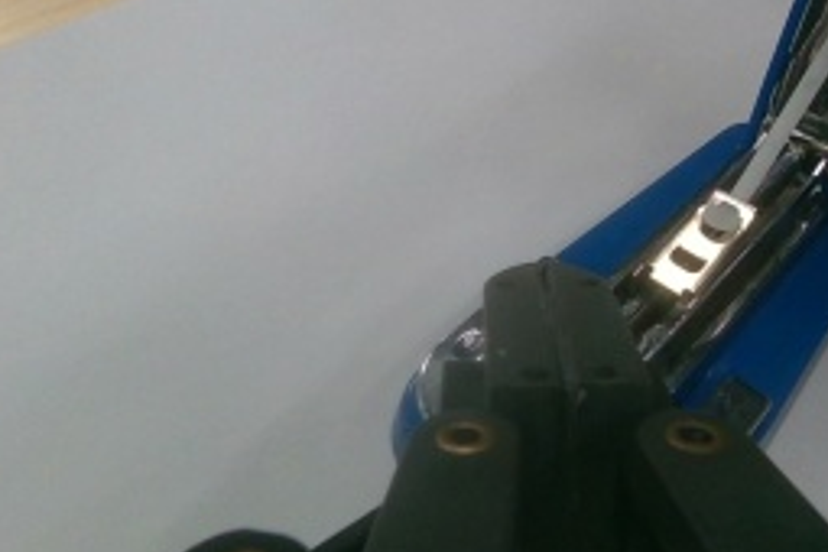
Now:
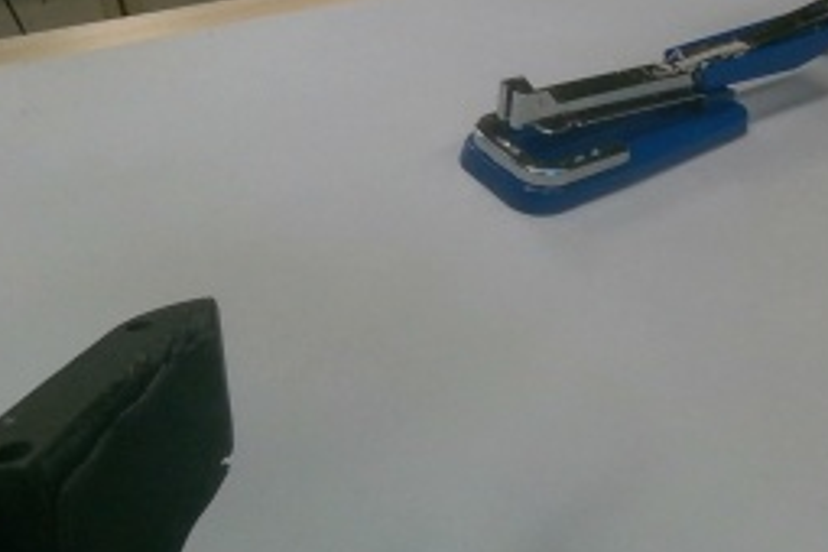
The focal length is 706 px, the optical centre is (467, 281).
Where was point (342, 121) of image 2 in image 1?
[117, 367]
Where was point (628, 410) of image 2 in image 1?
out of view
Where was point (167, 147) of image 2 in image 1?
out of view
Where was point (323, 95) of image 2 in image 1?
[67, 288]
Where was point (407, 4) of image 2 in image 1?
[215, 0]
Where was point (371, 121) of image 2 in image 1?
[183, 352]
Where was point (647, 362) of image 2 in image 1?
out of view
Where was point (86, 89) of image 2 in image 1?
out of view
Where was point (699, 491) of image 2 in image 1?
out of view
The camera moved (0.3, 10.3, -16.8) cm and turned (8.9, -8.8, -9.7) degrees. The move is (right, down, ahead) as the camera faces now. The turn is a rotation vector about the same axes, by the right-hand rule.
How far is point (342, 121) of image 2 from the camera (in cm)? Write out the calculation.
Same point in image 1: (117, 367)
Lens distortion: small
With the camera's turn undone = (117, 367) rotated by (-8.9, 8.8, 9.7) degrees = (219, 422)
Disparity in y = 422 - 121 = 301 px
Pixels from centre = 422 - 281 = 141 px
Depth = (focal length * move down - pixels from centre * move ahead) / disparity = (706 * 10.3 - 141 * (-16.8)) / 301 = (7271.8 - (-2368.8)) / 301 = 9640.6 / 301 = 32.0 cm
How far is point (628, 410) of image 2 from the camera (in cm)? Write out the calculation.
Same point in image 1: out of view, so can't triangulate
Depth ~ 19.8 cm
